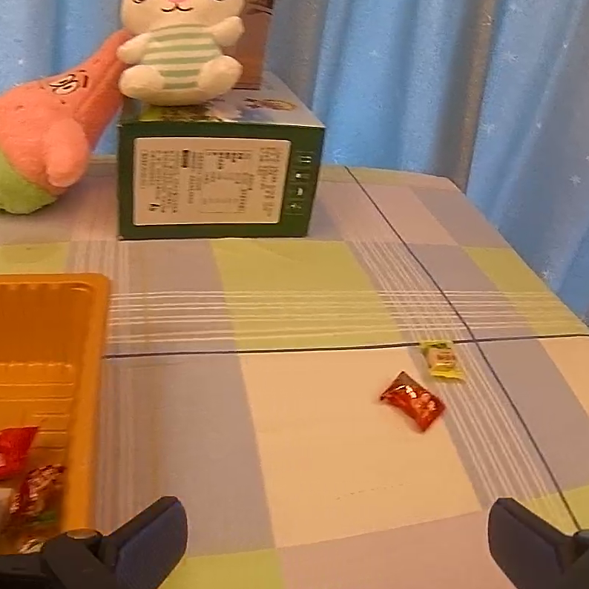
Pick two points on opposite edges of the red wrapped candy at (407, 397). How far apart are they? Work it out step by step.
Actual span ≈ 4.5 cm
Opposite edges: (389, 384), (436, 419)
Apparent span = sqrt((436 - 389)^2 + (419 - 384)^2) = 59 px
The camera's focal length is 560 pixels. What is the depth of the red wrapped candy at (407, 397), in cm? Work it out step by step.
Depth = focal length * actual span / apparent span = 560 * 4.5 / 59 = 42.7 cm
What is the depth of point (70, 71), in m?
0.528
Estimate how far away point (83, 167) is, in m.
0.488
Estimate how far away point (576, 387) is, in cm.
49.3
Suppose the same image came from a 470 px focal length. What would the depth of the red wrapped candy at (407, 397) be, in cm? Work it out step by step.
Depth = focal length * actual span / apparent span = 470 * 4.5 / 59 = 35.8 cm
